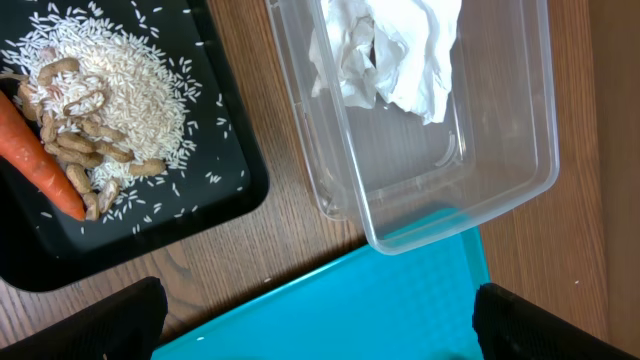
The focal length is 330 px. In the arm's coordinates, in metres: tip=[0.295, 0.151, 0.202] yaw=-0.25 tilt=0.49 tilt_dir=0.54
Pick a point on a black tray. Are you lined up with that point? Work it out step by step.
Black tray: pixel (52, 255)
Where the gripper would land: (237, 191)
Offset right in the image ≈ -0.140 m
Offset up in the image ≈ -0.045 m
Image right, in the arm's axes = (cos(yaw), sin(yaw)) = (cos(-0.25), sin(-0.25)) = (0.969, -0.247)
Image up, in the arm's axes = (-sin(yaw), cos(yaw)) = (0.247, 0.969)
Move = offset right × image right + offset up × image up = -0.140 × (0.969, -0.247) + (-0.045) × (0.247, 0.969) = (-0.147, -0.009) m
New position = tip + move = (0.295, 0.151) + (-0.147, -0.009) = (0.148, 0.142) m
Distance to move = √((-0.147)² + (-0.009)²) = 0.147 m
Lined up (within 0.02 m)? 0.147 ≥ 0.02, so no
